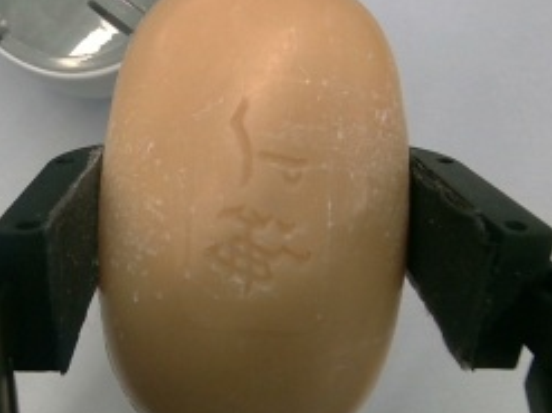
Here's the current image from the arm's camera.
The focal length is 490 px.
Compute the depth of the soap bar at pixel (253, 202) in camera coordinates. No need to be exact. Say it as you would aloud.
Seventy-four millimetres
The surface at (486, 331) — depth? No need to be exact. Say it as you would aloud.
Eighty millimetres
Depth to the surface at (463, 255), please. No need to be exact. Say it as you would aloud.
Eighty-one millimetres
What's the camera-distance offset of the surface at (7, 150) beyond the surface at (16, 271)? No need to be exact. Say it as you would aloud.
One hundred two millimetres
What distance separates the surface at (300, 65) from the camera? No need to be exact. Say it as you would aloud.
Seventy-seven millimetres
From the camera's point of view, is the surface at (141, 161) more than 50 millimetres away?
Yes
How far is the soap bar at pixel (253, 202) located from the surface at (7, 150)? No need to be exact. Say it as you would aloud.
One hundred thirty-six millimetres
